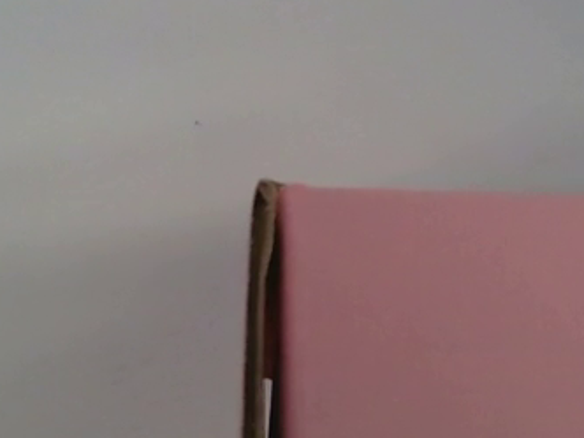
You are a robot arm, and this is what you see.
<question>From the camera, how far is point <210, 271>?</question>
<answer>25.5 centimetres.</answer>
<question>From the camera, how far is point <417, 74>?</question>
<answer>36.0 centimetres.</answer>
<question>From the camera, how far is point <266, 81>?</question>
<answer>33.4 centimetres.</answer>
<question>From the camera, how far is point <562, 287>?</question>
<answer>6.3 centimetres.</answer>
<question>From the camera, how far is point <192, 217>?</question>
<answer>27.1 centimetres.</answer>
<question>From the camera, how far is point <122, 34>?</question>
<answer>33.7 centimetres.</answer>
